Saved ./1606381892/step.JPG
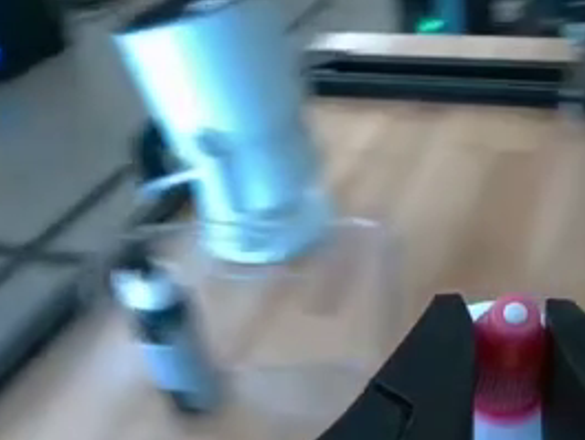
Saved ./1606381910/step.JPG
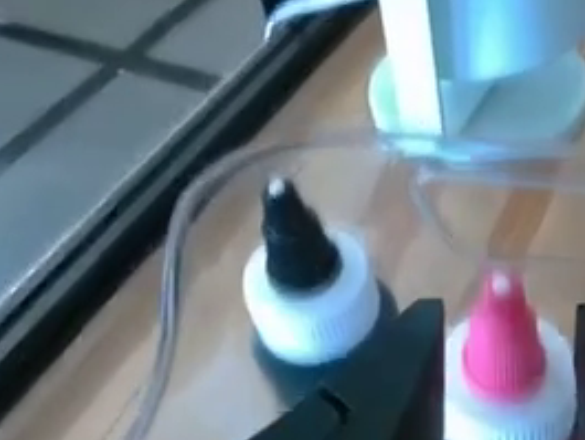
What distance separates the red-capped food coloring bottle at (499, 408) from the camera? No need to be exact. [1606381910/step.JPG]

around 0.11m

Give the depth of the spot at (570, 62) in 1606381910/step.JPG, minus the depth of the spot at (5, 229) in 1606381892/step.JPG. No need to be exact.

-2.16m

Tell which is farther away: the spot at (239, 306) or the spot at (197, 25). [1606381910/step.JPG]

the spot at (197, 25)

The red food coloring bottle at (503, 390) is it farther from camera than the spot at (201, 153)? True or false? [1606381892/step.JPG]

false

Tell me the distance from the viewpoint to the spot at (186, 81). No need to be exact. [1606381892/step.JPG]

around 0.50m

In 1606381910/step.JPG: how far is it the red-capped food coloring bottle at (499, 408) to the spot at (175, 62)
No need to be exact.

around 1.97m

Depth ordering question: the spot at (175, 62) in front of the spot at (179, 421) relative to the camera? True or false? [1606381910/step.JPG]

false

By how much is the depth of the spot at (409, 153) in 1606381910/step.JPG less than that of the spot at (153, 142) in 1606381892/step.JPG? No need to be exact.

0.41m

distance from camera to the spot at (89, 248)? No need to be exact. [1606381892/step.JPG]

around 2.27m

